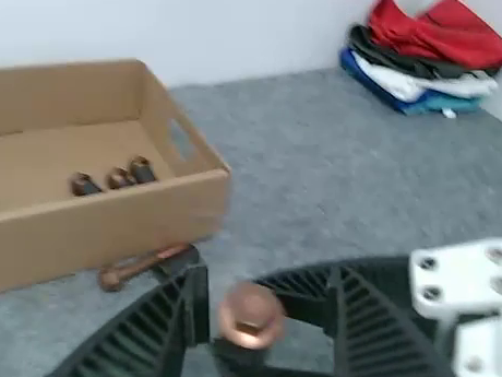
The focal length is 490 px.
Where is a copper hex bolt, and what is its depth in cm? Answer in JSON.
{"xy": [252, 314], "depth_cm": 15.3}
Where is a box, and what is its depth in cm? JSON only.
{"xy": [9, 131], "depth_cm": 46.5}
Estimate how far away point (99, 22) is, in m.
0.51
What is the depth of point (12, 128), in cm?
46.5
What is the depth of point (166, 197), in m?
0.35
